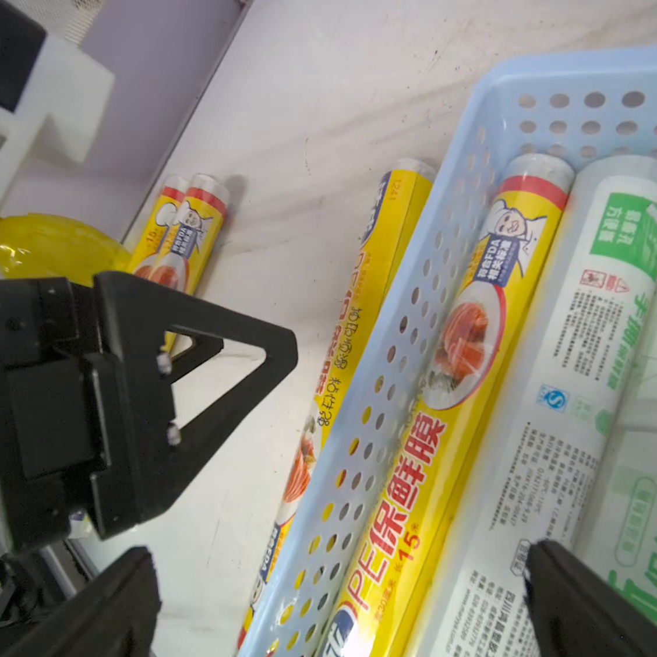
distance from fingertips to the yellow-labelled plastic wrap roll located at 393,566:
0.105 m
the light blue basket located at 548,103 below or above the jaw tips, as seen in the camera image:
above
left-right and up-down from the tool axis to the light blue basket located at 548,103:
0.103 m right and 0.100 m up
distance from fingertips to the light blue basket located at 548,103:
0.217 m
